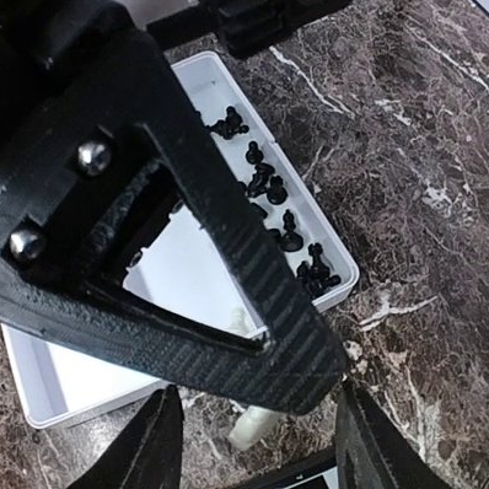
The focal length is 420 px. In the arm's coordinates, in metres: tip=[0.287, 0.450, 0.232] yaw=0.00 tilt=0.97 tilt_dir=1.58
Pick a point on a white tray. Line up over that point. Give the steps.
White tray: at (68, 387)
Spot straight below the gripper: (259, 408)
Gap right in the image ≈ -0.157 m
Gap up in the image ≈ 0.011 m
Image right, in the arm's axes = (cos(yaw), sin(yaw)) = (cos(0.00), sin(0.00)) = (1.000, 0.000)
Image up, in the arm's axes = (-sin(yaw), cos(yaw)) = (0.000, 1.000)
Move = gap right × image right + gap up × image up = -0.157 × (1.000, 0.000) + 0.011 × (0.000, 1.000) = (-0.157, 0.011) m
Target = tip + move = (0.287, 0.450) + (-0.157, 0.011) = (0.130, 0.461) m
Distance to move = √((-0.157)² + 0.011²) = 0.157 m
Lined up to begin with (within 0.02 m)? 0.157 ≥ 0.02, so no
